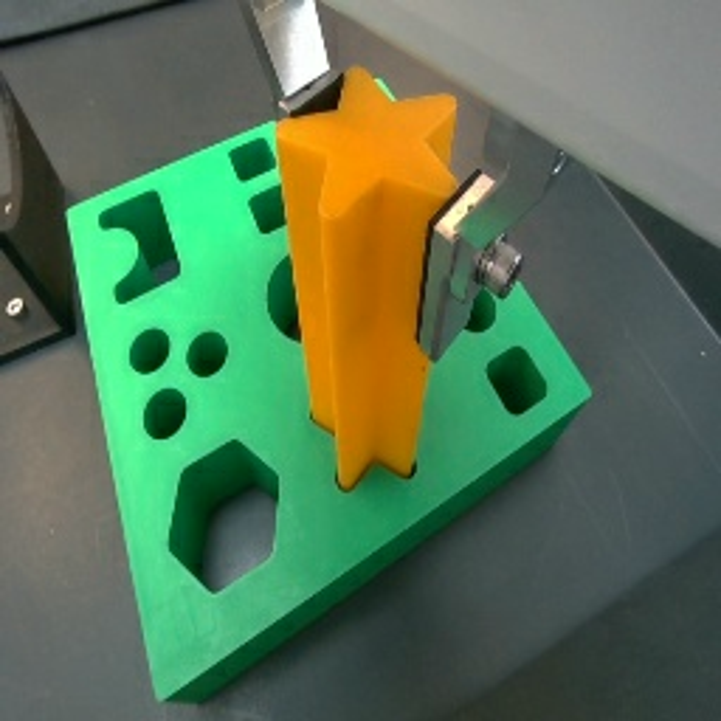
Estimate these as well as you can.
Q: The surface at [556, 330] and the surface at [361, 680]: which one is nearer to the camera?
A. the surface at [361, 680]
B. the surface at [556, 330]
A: A
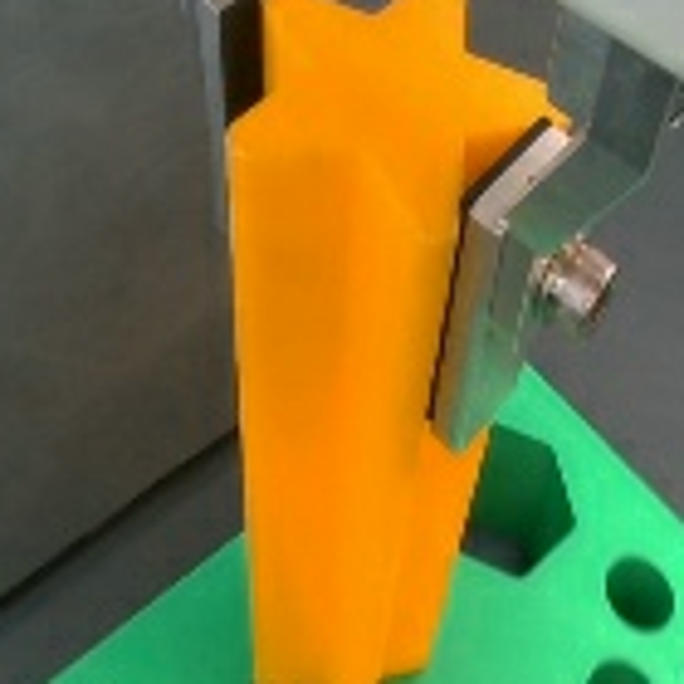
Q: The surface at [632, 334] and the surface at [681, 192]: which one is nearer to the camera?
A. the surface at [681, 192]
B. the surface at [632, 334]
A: B
